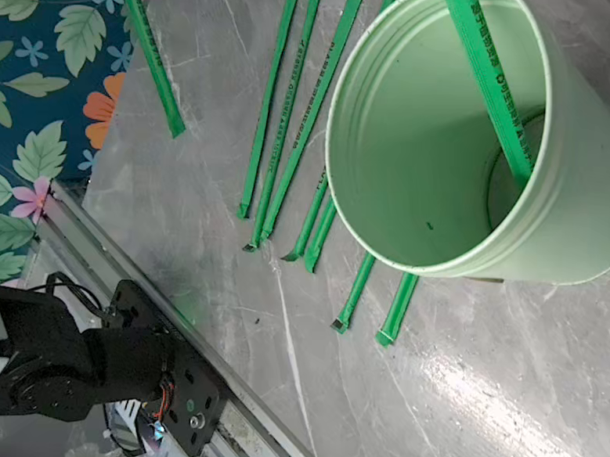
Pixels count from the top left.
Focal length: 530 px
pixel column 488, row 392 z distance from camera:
322 mm
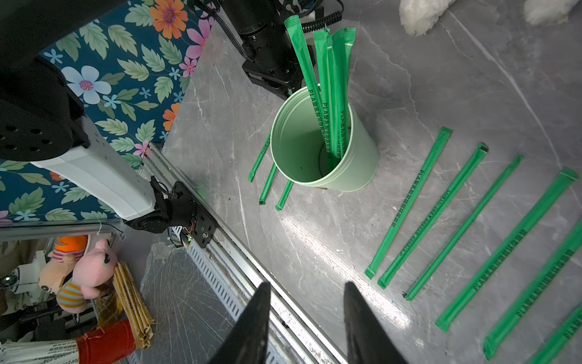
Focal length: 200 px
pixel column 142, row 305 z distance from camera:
592 mm
